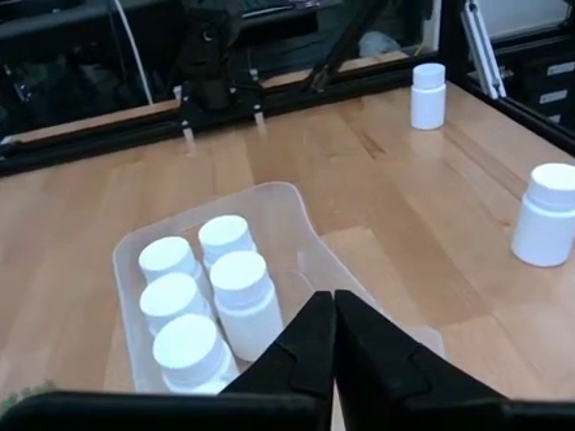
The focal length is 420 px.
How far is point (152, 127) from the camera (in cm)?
63.5
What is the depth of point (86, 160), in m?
0.620
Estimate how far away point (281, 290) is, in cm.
34.7
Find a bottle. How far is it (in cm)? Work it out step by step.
Position in the image: (552, 212)
Edges: (539, 265), (562, 164)
Apparent size = √((562 − 539)² + (265 − 164)²) = 104 px
Physical size ≈ 7.7 cm
Depth = focal length × physical size ÷ apparent size = 420 × 7.7 ÷ 104 = 31.1 cm
